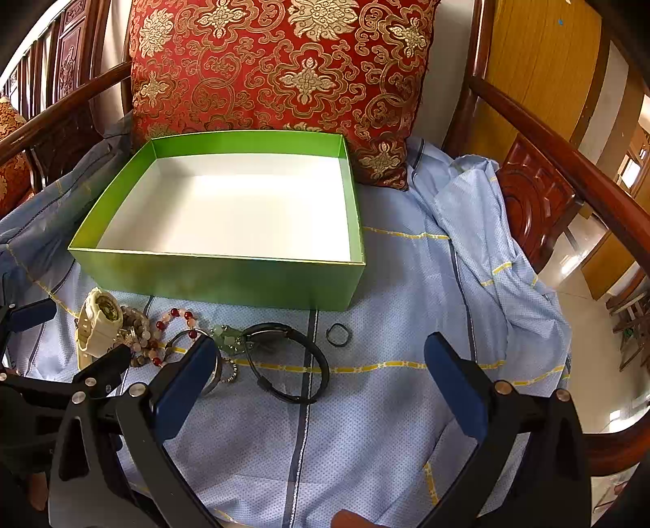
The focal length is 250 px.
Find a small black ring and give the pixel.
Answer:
(337, 335)

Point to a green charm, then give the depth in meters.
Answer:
(225, 337), 0.168 meters

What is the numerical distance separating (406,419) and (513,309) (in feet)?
0.50

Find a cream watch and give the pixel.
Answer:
[99, 321]

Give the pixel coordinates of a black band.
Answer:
(288, 361)

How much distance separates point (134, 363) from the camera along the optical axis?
14.9 cm

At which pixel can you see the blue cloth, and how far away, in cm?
(467, 284), 22.8 cm

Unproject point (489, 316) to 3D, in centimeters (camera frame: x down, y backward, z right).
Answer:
(5.1, -20.3, 16.8)

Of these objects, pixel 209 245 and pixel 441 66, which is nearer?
pixel 209 245

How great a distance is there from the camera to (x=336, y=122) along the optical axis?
24.5 centimetres

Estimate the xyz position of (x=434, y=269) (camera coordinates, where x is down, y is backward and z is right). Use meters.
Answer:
(0.004, -0.239, 0.117)

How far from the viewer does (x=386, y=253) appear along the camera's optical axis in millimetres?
247

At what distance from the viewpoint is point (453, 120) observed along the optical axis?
13.72 inches

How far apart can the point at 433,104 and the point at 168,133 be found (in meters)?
0.45

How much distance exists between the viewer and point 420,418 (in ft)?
0.49

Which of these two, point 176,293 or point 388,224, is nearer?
point 176,293

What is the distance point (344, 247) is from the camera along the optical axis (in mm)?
245

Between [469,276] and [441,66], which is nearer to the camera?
[469,276]

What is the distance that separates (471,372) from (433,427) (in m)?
0.11

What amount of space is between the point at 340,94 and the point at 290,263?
7.68 inches

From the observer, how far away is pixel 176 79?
0.654 ft

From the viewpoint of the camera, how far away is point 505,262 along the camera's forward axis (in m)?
0.19
